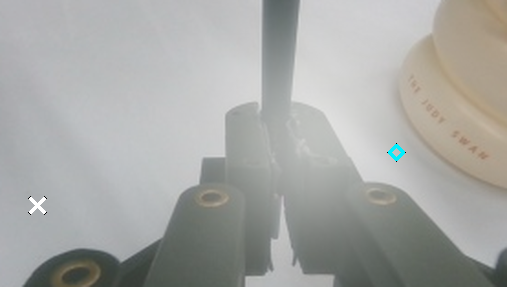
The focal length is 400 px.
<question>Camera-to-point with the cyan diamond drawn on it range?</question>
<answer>about 19.4 cm</answer>
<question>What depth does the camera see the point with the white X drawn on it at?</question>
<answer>about 13.6 cm</answer>
